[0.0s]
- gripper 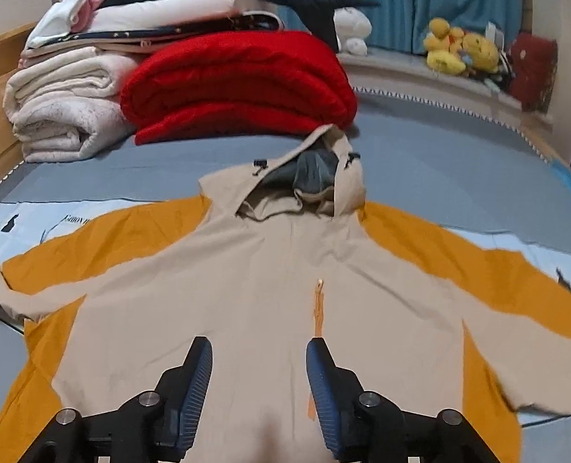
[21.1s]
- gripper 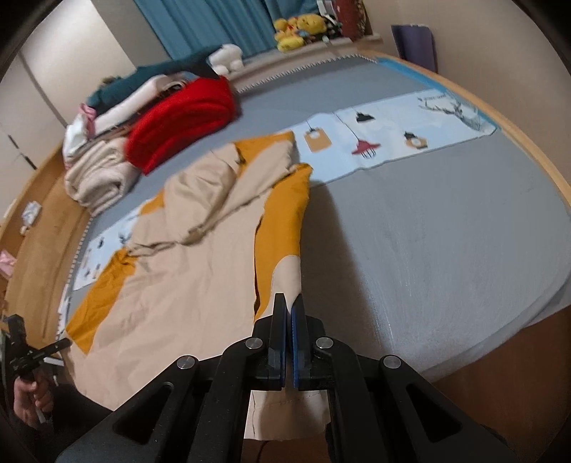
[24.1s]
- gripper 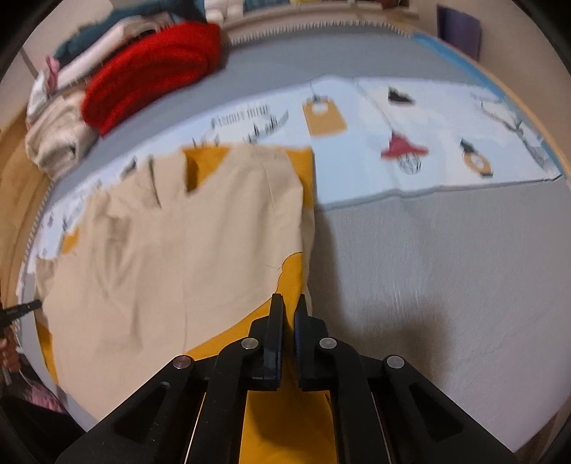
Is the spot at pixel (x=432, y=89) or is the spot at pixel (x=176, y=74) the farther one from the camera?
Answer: The spot at pixel (x=176, y=74)
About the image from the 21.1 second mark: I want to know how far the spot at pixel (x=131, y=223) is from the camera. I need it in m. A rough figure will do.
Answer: About 0.73 meters
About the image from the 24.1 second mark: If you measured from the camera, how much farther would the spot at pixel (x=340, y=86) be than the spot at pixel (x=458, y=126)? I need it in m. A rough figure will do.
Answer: About 0.10 meters
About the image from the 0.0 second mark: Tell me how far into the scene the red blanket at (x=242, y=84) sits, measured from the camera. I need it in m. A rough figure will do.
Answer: About 0.57 meters
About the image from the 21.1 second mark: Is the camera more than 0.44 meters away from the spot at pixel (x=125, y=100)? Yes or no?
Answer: Yes
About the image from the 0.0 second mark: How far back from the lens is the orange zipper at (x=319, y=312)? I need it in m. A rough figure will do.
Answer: About 0.31 meters
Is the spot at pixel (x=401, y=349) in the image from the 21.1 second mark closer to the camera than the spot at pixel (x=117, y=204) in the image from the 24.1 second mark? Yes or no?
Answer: Yes
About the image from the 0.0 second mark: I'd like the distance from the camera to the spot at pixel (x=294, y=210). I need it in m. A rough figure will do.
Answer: About 0.43 meters
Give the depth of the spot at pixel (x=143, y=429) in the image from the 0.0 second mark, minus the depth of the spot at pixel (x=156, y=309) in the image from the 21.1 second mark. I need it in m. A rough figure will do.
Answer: -0.36 meters
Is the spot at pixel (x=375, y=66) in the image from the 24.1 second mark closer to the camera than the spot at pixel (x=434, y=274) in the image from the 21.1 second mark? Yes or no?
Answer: No
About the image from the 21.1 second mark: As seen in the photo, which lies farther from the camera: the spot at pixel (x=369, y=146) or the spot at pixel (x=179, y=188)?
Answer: The spot at pixel (x=179, y=188)
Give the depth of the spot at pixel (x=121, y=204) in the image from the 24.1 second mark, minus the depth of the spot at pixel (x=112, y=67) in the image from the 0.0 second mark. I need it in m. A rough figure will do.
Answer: -0.30 meters
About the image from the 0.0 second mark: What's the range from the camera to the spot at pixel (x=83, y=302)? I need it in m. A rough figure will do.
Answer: About 0.29 meters
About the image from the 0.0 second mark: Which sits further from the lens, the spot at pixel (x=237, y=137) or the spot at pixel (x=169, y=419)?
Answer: The spot at pixel (x=237, y=137)
